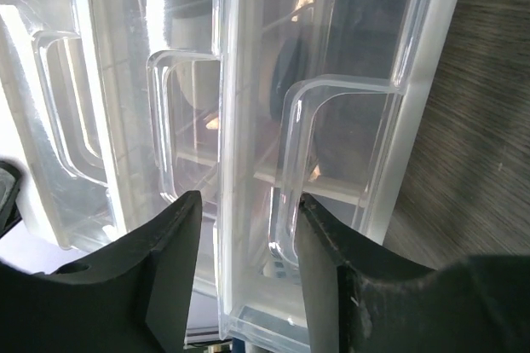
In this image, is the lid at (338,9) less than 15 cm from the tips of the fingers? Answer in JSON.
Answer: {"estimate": true}
